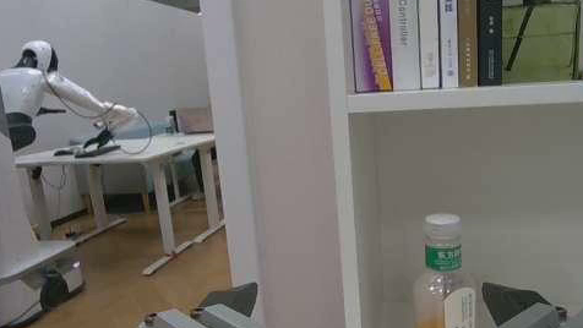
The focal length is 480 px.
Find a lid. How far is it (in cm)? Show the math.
Position in the image: (440, 227)
Endpoints: (424, 226), (461, 226)
Span in pixels = 461 - 424 = 37 px
Physical span ≈ 4.0 cm
Depth = focal length * physical span / span in pixels = 480 * 4.0 / 37 = 51.9 cm
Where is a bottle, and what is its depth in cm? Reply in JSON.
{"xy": [443, 288], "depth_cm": 53.5}
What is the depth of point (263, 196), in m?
0.806
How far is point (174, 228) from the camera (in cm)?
387.1
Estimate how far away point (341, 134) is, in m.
0.505
